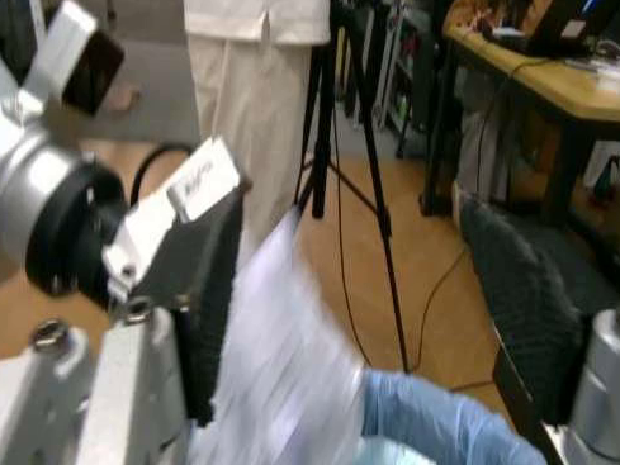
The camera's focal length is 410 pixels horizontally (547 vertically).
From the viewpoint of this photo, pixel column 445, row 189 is 223.9 centimeters away.
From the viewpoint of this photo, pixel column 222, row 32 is 77.9 centimeters away.
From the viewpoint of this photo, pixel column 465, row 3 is 195.4 centimeters away.
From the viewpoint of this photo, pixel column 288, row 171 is 87.0 centimeters away.
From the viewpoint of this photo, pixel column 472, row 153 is 200.6 centimeters away.
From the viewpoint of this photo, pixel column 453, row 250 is 195.3 centimeters away.
